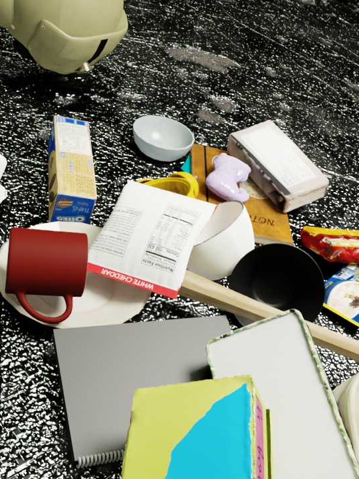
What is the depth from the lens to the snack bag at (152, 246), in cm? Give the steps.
Edges: (169, 191), (128, 284)
Real size across the line of sight ≈ 12.6 cm
Size in pixels = √((169 − 128)² + (284 − 191)²) = 102 px
Focal length ≈ 610 px
Depth = focal length × real size / size in pixels = 610 × 12.6 / 102 = 75.4 cm
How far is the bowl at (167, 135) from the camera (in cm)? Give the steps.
Edges: (134, 138), (194, 138)
Real size across the line of sight ≈ 10.4 cm
Size in pixels = 194 − 134 = 60 px
Depth = focal length × real size / size in pixels = 610 × 10.4 / 60 = 105.7 cm
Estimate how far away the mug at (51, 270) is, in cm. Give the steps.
Edges: (48, 230), (48, 324)
Real size across the line of sight ≈ 10.4 cm
Size in pixels = 324 − 230 = 94 px
Depth = focal length × real size / size in pixels = 610 × 10.4 / 94 = 67.5 cm
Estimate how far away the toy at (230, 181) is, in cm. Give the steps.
Edges: (226, 153), (226, 200)
Real size across the line of sight ≈ 7.7 cm
Size in pixels = 200 − 153 = 47 px
Depth = focal length × real size / size in pixels = 610 × 7.7 / 47 = 99.9 cm
